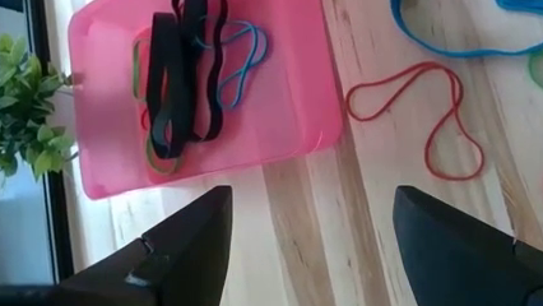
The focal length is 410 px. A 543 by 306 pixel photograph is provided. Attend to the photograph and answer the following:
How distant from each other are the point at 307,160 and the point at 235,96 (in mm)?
92

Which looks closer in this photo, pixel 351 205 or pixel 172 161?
pixel 351 205

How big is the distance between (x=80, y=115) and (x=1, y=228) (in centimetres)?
275.3

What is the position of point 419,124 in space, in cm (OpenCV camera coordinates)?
(10.0, -1.9, 27.4)

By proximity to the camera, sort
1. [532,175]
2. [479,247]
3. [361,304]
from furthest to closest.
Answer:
[361,304]
[532,175]
[479,247]

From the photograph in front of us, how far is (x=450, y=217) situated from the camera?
8.4cm

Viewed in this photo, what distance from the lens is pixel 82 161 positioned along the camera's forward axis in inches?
15.56

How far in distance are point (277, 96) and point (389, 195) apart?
122 millimetres

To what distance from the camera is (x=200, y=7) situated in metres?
0.362

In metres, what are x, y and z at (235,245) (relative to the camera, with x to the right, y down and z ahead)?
(-0.032, 0.082, 0.372)

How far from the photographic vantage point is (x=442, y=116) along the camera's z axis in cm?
26.6

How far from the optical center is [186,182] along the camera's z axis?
1.342 feet

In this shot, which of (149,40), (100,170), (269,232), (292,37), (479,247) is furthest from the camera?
(149,40)

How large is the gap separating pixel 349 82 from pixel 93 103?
264mm

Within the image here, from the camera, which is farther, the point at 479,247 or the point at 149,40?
the point at 149,40

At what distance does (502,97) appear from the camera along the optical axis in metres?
0.244

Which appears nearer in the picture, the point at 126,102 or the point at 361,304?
the point at 361,304

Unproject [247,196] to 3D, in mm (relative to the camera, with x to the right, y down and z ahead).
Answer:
(-20, 38, 363)

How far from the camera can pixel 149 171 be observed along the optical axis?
1.433 ft

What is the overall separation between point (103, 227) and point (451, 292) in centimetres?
47.6

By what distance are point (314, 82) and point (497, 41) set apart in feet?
0.384

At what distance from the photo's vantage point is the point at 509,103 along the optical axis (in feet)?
0.795

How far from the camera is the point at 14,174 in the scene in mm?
447
